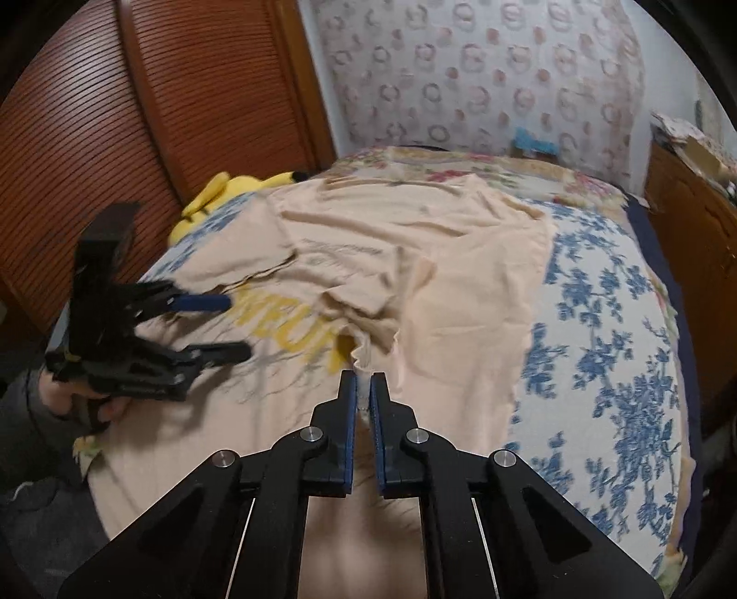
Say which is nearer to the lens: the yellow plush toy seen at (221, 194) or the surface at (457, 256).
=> The surface at (457, 256).
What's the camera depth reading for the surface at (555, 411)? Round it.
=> 0.14 meters.
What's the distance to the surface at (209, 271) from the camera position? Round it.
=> 0.31 meters.
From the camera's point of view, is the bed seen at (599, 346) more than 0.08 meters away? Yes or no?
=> Yes.
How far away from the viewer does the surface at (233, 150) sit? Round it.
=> 0.90 meters.
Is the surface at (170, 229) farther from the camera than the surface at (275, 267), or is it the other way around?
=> The surface at (170, 229).
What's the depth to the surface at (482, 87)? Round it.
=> 1.32 meters.
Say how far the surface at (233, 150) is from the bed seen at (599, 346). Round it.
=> 1.19 meters.
